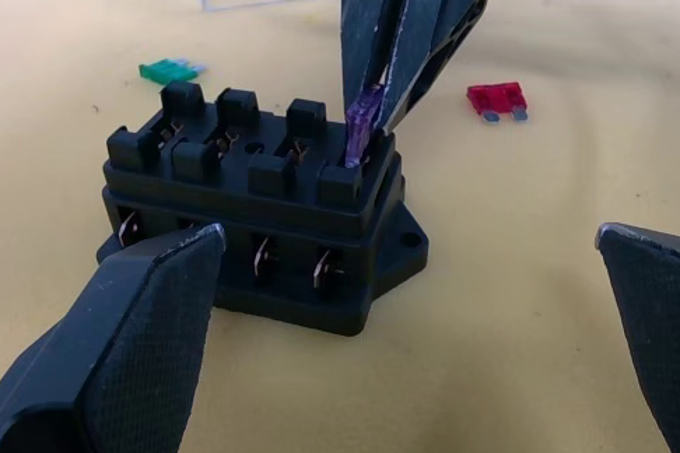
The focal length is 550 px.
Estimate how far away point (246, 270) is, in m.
0.14
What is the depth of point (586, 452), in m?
0.11
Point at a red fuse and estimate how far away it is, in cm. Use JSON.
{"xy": [497, 98], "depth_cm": 20.8}
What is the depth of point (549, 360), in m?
0.12
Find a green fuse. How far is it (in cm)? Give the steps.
Pixel: (165, 70)
Edge pixels: (141, 76), (199, 65)
Size in pixels = sqrt((199 - 141)**2 + (76 - 65)**2) = 59 px
Physical size ~ 2.4 cm
Depth = focal length * physical size / size in pixels = 550 * 2.4 / 59 = 22.4 cm
